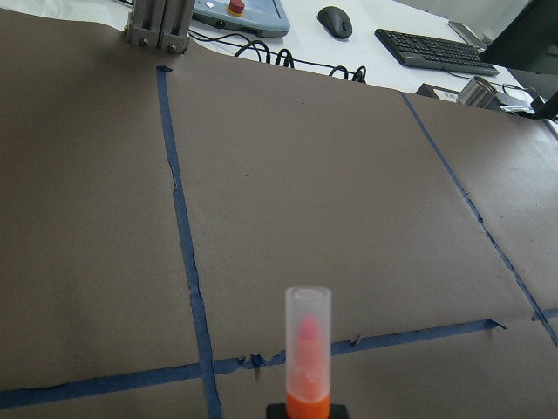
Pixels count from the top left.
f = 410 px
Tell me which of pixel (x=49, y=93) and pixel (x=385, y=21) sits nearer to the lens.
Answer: Pixel (x=49, y=93)
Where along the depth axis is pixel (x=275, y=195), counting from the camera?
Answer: ~418 millimetres
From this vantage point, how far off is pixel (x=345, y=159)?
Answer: ~505 millimetres
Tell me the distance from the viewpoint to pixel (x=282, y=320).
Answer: ~333 millimetres
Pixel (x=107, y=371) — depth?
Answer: ~261 millimetres
